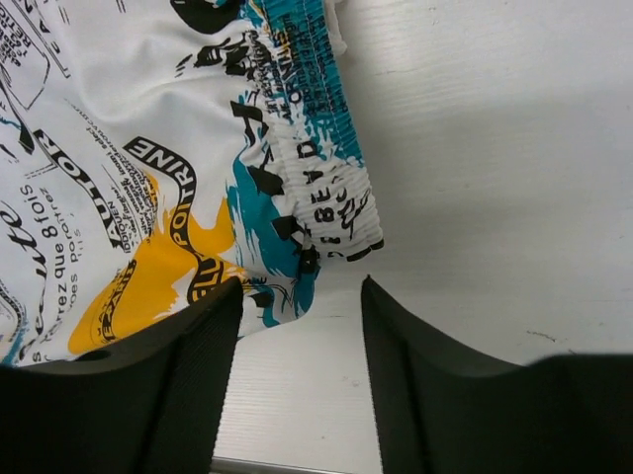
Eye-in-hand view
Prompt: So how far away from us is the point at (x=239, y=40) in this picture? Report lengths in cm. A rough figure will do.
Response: The camera is 12 centimeters from the point at (x=239, y=40).

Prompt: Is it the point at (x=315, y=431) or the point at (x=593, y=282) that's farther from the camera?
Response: My answer is the point at (x=315, y=431).

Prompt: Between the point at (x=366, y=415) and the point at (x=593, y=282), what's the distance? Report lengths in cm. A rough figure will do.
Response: approx 17 centimeters

